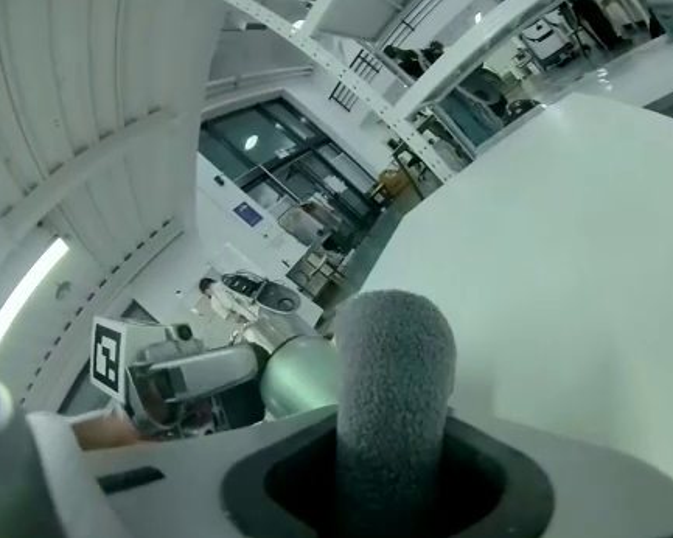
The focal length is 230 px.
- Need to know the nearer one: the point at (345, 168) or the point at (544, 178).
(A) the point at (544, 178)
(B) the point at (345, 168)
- A
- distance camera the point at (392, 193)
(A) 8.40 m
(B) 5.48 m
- B
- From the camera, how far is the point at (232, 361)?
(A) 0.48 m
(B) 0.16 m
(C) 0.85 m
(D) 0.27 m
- B
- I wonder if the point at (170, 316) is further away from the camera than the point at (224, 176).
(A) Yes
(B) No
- B
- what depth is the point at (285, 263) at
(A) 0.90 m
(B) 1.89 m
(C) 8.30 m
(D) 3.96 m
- D
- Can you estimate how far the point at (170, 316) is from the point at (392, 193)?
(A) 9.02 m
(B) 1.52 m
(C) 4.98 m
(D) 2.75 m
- C
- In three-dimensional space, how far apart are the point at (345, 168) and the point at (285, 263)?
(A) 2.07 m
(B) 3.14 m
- B
